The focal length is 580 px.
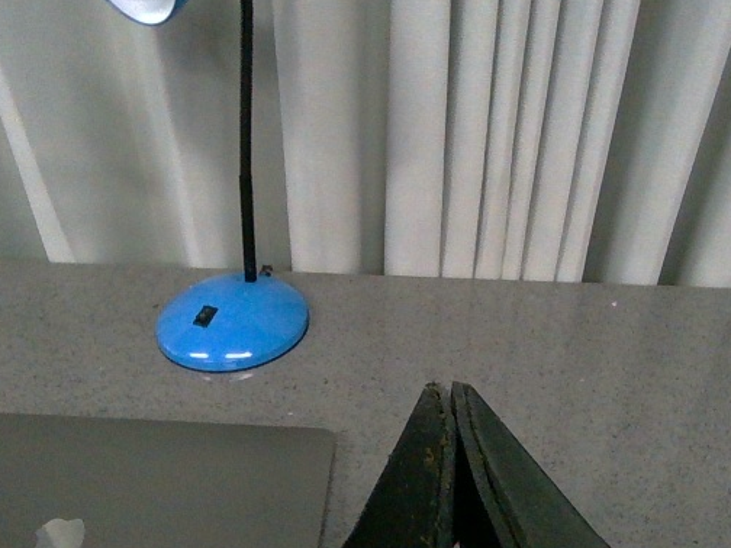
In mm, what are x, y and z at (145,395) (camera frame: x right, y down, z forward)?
(-179, 99, 476)

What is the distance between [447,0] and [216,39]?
0.694 ft

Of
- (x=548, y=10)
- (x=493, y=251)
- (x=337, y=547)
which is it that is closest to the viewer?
(x=337, y=547)

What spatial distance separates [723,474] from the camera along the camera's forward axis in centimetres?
39.7

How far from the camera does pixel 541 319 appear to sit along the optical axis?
1.837ft

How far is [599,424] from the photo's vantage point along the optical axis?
0.44 m

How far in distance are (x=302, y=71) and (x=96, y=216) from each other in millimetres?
306

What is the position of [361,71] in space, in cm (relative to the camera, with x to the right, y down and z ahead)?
(-0.3, -18.8, 53.6)

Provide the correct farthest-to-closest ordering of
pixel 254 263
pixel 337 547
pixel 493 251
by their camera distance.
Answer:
pixel 493 251 → pixel 254 263 → pixel 337 547

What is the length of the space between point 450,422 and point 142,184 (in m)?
0.64

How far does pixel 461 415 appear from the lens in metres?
0.09

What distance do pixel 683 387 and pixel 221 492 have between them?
0.38 meters

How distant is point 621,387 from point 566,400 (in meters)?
0.05

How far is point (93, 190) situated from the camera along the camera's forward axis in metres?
0.64

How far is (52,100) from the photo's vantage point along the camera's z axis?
1.877 ft

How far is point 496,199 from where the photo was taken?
570mm

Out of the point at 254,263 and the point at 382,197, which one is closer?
the point at 254,263

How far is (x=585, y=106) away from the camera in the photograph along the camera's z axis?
50.9 cm

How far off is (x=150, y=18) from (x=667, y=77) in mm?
435

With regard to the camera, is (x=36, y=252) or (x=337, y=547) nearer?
(x=337, y=547)

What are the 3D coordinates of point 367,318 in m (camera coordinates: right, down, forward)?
(0.003, 0.043, 0.565)

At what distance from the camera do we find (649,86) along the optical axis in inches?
20.66

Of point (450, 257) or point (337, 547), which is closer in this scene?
point (337, 547)
